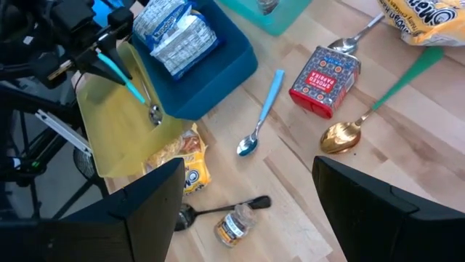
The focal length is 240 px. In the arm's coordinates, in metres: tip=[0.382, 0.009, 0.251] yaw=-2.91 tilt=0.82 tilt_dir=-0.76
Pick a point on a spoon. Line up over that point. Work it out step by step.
Spoon: pixel (131, 88)
Going straight down, the gripper lands at: (335, 191)
Offset right in the picture ≈ -0.309 m
Offset up in the picture ≈ 0.182 m
Picture right, in the arm's axes = (cos(yaw), sin(yaw)) = (cos(-2.91), sin(-2.91)) = (-0.973, -0.230)
Picture up, in the arm's axes = (-sin(yaw), cos(yaw)) = (0.230, -0.973)
Move = offset right * picture right + offset up * picture up = -0.309 * (-0.973, -0.230) + 0.182 * (0.230, -0.973) = (0.343, -0.106) m
Target = tip + move = (0.382, 0.009) + (0.343, -0.106) = (0.725, -0.097) m
Distance to move = sqrt(0.343^2 + (-0.106)^2) = 0.359 m
Lined up before the move (within 0.02 m)? 0.359 >= 0.02, so no
